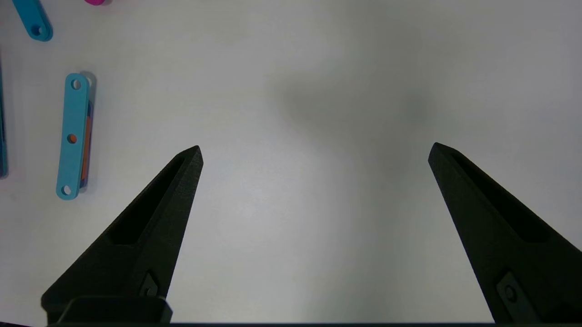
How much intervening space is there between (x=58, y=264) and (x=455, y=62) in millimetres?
438

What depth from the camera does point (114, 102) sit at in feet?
0.92

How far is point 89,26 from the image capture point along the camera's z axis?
0.27m

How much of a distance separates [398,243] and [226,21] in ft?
0.86

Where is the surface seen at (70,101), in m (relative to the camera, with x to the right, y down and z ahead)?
(-0.203, -0.060, 0.268)

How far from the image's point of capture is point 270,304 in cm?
30.2

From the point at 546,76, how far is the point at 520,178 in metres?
0.10

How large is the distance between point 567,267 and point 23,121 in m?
0.40

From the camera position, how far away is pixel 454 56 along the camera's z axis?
0.868ft

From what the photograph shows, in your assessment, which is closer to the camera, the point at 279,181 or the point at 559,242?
the point at 559,242

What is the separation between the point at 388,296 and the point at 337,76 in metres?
0.22

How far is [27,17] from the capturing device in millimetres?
261

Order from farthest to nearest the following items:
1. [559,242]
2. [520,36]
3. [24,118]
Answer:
[24,118] > [520,36] > [559,242]

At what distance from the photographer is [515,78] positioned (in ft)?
0.87

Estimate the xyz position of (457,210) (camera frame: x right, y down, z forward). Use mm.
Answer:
(59, 15, 105)

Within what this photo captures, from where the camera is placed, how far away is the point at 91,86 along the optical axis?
27.7 cm

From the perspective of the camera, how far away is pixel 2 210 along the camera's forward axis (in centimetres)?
29.9

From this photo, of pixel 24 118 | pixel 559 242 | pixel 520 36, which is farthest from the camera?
pixel 24 118

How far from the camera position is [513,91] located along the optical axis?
0.27 meters

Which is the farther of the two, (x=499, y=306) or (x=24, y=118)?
(x=24, y=118)

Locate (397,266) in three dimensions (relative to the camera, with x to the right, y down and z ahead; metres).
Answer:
(0.103, 0.098, 0.292)

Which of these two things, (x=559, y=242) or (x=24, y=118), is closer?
(x=559, y=242)

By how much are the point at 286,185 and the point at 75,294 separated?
8.95 inches
